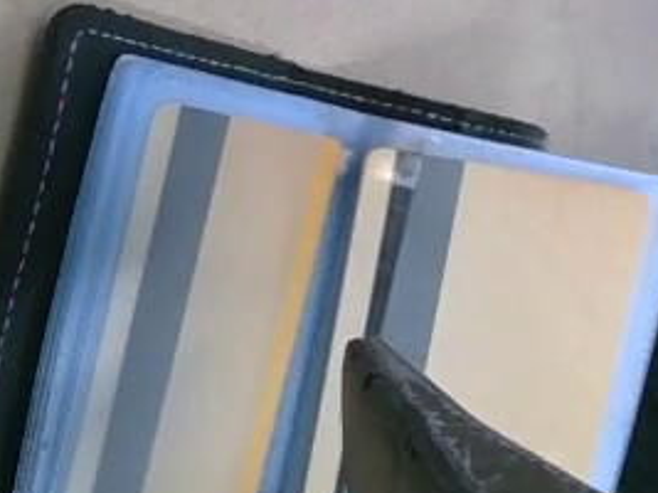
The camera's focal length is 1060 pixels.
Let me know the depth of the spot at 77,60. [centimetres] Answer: The camera is 14.9 centimetres from the spot at 77,60.
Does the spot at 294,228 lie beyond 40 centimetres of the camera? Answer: nope
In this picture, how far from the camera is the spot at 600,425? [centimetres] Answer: Close to 21.5 centimetres.
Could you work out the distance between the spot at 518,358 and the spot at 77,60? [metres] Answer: Approximately 0.105 metres.
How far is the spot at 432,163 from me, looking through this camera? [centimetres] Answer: 19.8 centimetres.
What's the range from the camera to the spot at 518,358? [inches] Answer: Maybe 8.2 inches.
